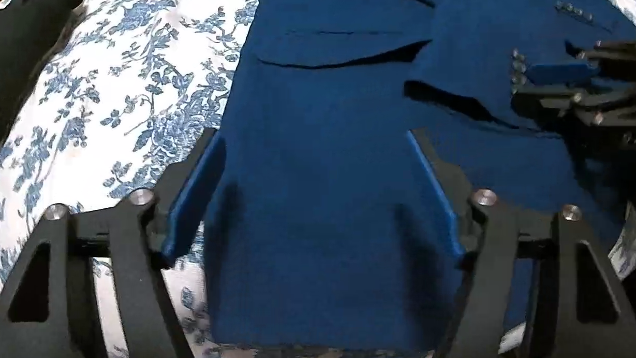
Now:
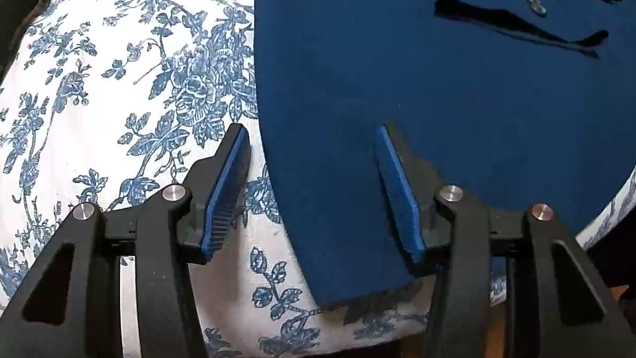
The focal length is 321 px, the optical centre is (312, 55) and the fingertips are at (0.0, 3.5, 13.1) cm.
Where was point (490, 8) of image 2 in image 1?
[459, 94]
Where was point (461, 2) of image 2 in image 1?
[430, 86]
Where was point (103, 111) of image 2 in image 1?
[97, 154]
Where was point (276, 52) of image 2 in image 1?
[241, 126]
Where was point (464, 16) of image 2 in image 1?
[433, 100]
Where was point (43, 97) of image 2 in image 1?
[51, 133]
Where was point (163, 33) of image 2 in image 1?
[155, 91]
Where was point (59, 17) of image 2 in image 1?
[73, 61]
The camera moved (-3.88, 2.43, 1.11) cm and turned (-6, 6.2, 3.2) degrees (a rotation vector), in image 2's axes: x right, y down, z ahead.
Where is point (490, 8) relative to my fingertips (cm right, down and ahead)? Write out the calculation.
Same point in image 1: (459, 94)
Lens distortion: too large to triangulate
Depth by eye ≈ 18.0 cm
Right of the camera ≈ 11.3 cm
Down from the camera ≈ -3.0 cm
Offset = (right, down, depth) - fingertips = (11.3, -3.0, 18.0) - (0.0, 3.5, 13.1) = (11.3, -6.5, 4.9) cm
Between the fingers? no
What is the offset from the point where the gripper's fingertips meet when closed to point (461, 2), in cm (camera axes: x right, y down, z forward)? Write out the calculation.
Same point in image 1: (430, 86)
Lens distortion: too large to triangulate
Depth by eye ≈ 18.5 cm
Right of the camera ≈ 9.4 cm
Down from the camera ≈ -3.3 cm
Offset = (right, down, depth) - fingertips = (9.4, -3.3, 18.5) - (0.0, 3.5, 13.1) = (9.4, -6.8, 5.4) cm
Between the fingers? no
